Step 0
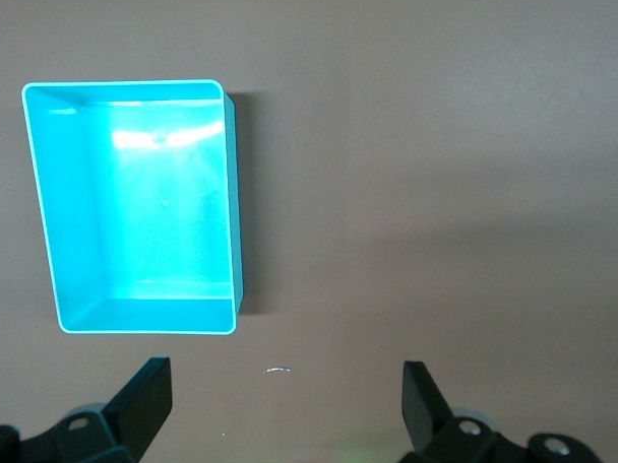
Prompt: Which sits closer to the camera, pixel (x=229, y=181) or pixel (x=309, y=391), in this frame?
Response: pixel (x=229, y=181)

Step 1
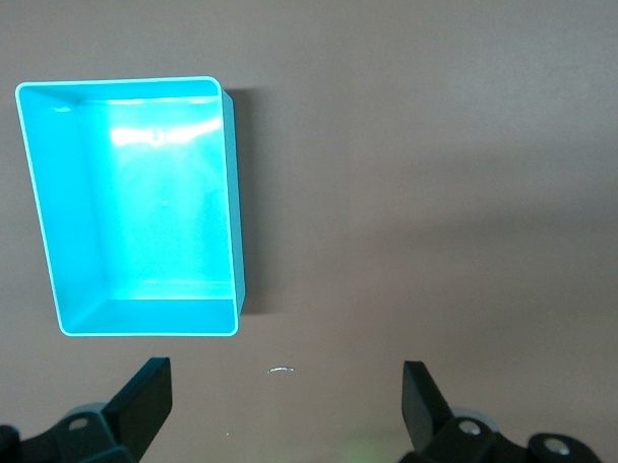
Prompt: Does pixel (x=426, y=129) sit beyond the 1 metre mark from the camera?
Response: no

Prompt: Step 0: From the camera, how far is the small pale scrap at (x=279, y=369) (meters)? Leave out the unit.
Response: 0.647

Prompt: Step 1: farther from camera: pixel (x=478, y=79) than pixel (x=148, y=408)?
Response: yes

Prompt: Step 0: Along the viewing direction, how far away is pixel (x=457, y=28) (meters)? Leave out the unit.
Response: 0.531

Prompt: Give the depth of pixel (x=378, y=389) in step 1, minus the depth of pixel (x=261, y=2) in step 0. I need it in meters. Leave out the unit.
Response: 0.113

